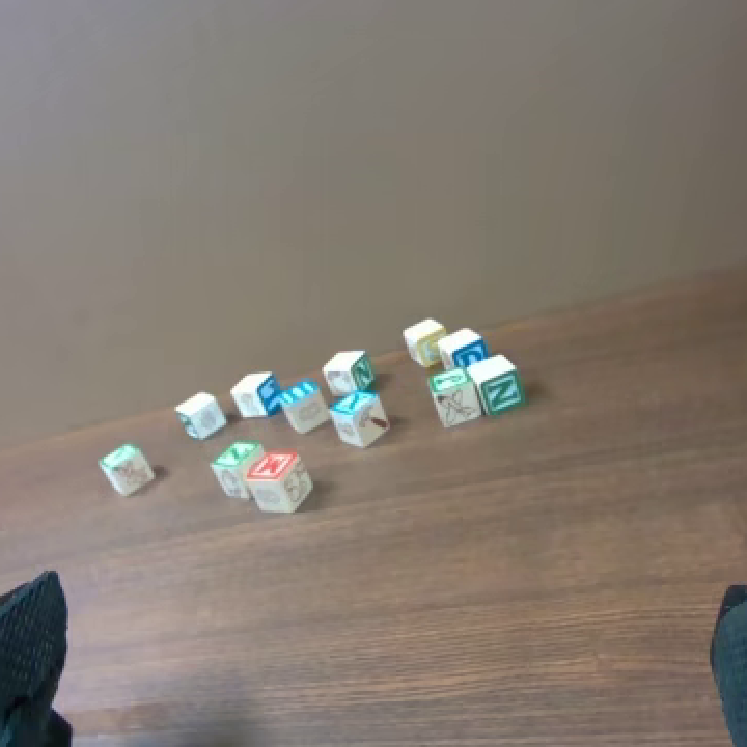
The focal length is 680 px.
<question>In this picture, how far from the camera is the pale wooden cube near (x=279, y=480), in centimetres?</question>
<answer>45.2 cm</answer>
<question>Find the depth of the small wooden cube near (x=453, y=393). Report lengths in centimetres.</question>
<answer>48.5 cm</answer>
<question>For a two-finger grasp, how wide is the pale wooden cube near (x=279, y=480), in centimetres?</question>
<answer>3.9 cm</answer>
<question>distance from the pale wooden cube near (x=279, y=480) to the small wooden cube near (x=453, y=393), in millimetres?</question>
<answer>137 mm</answer>
